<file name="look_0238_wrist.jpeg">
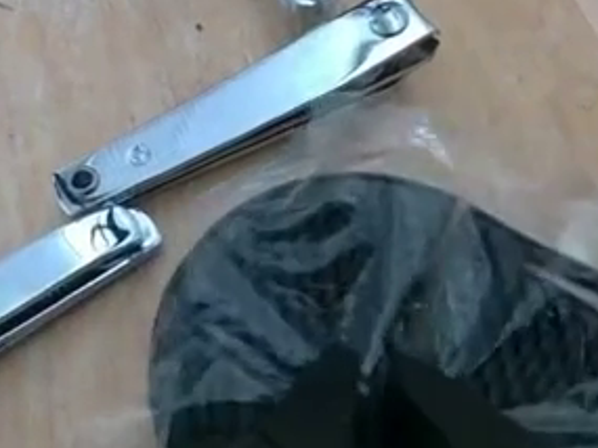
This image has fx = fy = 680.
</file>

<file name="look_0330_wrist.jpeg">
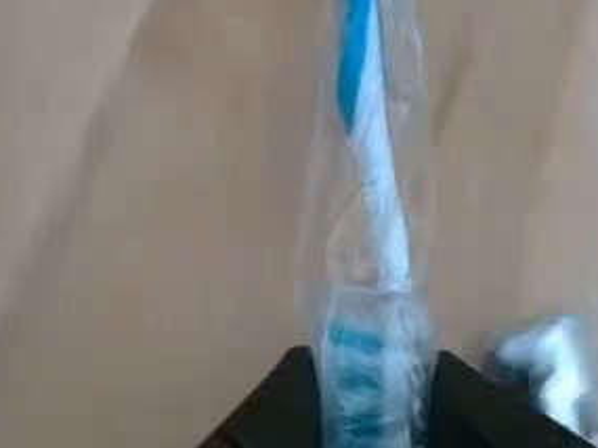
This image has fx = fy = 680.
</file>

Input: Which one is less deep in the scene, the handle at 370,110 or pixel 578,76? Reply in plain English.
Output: The handle at 370,110, by the look of it.
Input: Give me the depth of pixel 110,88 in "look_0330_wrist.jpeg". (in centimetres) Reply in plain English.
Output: It's about 14.8 cm away.
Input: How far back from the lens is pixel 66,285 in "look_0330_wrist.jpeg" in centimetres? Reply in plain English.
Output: About 13.4 cm from the camera.
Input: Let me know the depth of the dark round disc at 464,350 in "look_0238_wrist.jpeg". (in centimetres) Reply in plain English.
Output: Looks like 10.5 cm.
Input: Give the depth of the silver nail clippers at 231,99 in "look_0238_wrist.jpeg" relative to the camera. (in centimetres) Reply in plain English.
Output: It's 12.3 cm away.
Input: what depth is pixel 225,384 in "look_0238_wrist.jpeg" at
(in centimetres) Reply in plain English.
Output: I'd estimate 10.3 cm.
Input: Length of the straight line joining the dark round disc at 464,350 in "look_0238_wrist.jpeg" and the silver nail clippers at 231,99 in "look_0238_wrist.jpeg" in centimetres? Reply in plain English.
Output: About 6.0 cm apart.
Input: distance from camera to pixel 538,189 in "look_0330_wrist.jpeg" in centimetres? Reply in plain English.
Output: 14.9 cm from the camera.
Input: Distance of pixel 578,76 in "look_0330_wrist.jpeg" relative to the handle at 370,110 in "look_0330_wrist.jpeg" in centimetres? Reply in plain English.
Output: Close to 6.7 cm.
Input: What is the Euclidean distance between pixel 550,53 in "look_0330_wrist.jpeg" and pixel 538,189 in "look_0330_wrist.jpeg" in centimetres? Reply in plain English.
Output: About 3.6 cm, straight-line.
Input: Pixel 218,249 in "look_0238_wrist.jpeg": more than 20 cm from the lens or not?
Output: no
